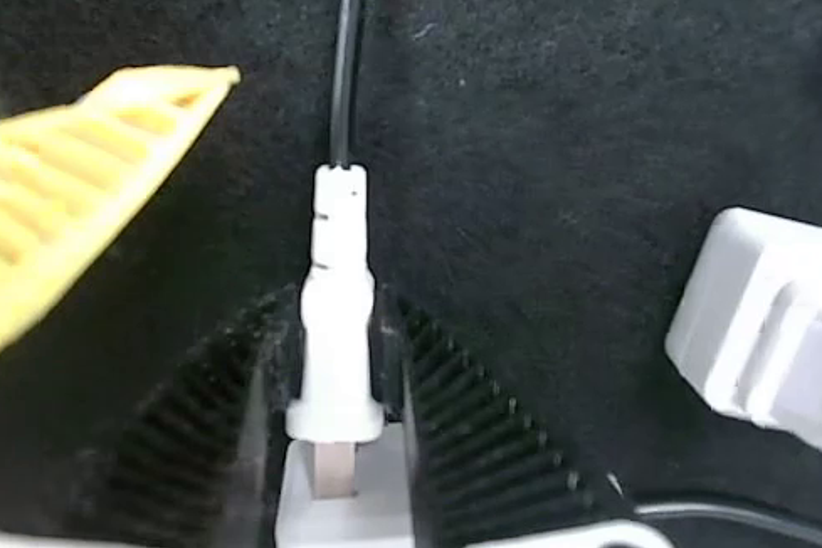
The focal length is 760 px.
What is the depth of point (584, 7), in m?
0.120
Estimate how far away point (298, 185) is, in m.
0.129
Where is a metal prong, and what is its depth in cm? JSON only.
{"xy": [333, 459], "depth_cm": 12.4}
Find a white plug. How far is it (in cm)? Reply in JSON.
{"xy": [333, 411], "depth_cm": 12.1}
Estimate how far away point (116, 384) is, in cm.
14.0
